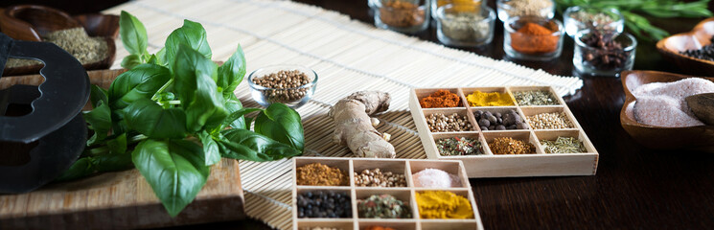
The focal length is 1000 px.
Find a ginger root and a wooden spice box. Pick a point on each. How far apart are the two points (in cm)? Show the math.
Ginger root: pixel (361, 124), depth ~ 99.0 cm
Wooden spice box: pixel (486, 136), depth ~ 98.6 cm
Gap in the image plane ~ 12.3 cm
Depth gap = 99.0 - 98.6 = 0.4 cm
Distance = sqrt(gap in the image plane**2 + depth gap**2) = sqrt(12.3**2 + 0.4**2) = 12.3 cm
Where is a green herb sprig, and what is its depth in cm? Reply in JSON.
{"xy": [179, 117], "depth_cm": 86.4}
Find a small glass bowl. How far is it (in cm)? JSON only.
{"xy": [283, 93], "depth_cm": 104.4}
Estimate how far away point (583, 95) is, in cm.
113.9
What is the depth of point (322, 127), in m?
1.050
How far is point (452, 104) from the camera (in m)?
1.040
